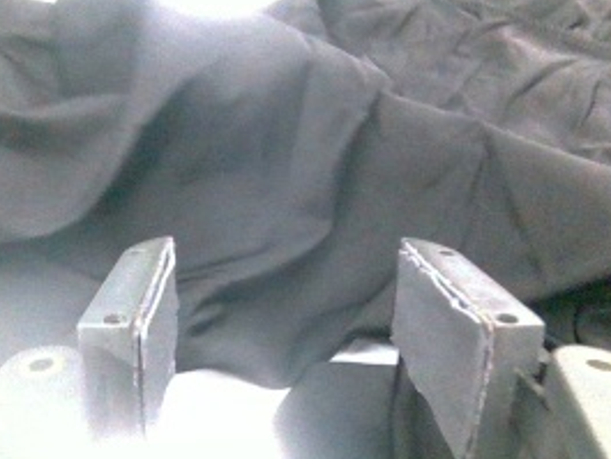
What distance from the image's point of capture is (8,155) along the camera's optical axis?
155mm

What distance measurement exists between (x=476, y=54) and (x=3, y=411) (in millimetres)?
230

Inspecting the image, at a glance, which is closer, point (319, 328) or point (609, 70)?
point (319, 328)

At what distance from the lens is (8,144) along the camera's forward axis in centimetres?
15.5

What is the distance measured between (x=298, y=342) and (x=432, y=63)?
138 millimetres

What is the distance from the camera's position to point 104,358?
6.2 centimetres

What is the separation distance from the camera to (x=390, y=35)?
235 mm

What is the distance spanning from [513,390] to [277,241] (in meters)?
0.10

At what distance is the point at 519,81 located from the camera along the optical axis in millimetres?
222

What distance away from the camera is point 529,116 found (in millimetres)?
209

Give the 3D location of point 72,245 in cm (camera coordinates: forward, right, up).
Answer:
(15.4, -7.5, -0.5)

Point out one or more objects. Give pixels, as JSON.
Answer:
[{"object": "fabric", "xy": [296, 185]}]

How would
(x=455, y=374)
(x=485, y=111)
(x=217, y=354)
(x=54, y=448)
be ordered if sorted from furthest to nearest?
(x=485, y=111)
(x=217, y=354)
(x=455, y=374)
(x=54, y=448)

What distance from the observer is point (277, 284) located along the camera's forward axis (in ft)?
0.54

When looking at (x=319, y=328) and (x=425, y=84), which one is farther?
(x=425, y=84)

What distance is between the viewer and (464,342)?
0.247ft

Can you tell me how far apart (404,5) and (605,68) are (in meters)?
0.09

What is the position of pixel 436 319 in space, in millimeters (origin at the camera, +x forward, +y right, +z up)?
(83, 21, -14)
